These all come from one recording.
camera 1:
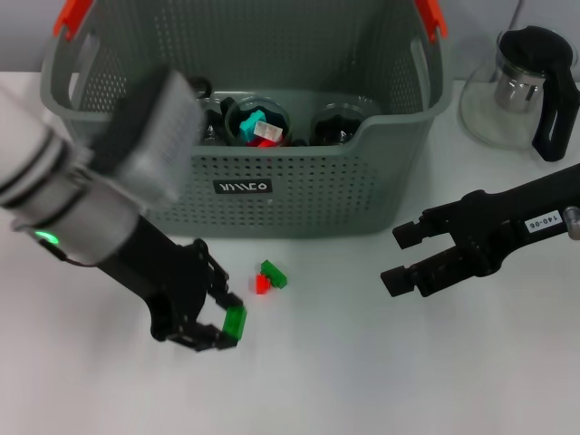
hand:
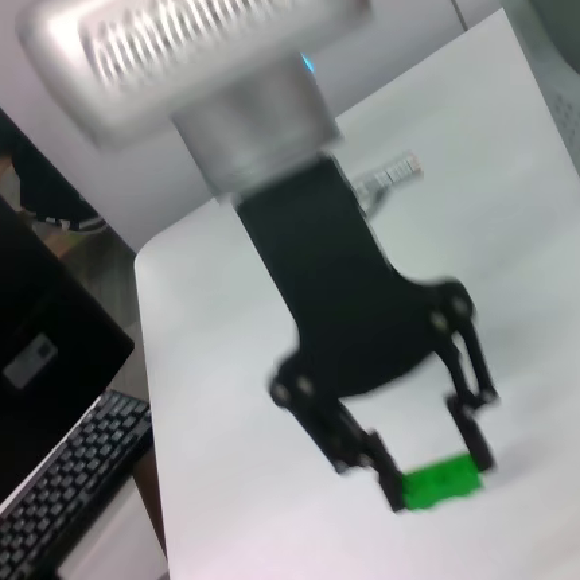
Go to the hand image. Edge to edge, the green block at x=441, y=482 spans 1.7 cm.
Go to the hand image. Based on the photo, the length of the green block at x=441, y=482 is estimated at 3.6 cm.
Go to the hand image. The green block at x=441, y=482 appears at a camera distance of 37.6 cm.
